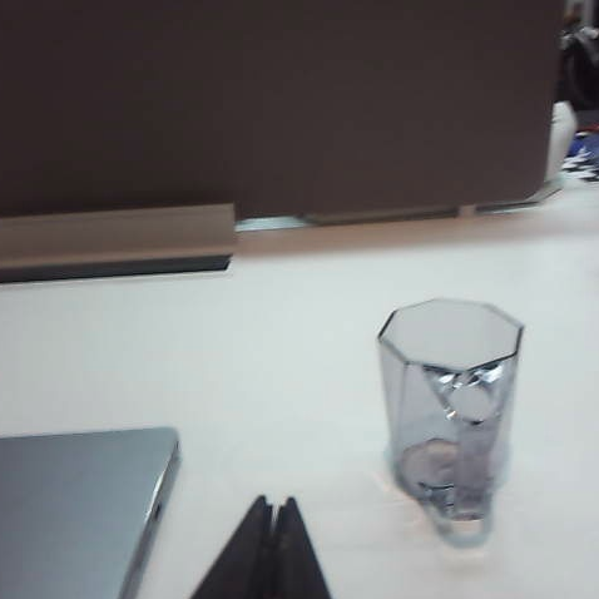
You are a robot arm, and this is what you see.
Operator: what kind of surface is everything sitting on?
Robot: A smooth white tabletop
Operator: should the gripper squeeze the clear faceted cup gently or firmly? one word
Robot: Gently
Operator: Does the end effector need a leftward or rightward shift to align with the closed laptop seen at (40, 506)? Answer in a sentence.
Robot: Compared with the jaws, the closed laptop seen at (40, 506) is off to the left.
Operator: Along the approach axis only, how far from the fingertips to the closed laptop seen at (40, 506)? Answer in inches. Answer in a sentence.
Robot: The fingertips would draw even with the closed laptop seen at (40, 506) after a forward move of 6.2 inches.
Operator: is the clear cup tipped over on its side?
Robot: No, the clear cup is standing upright.
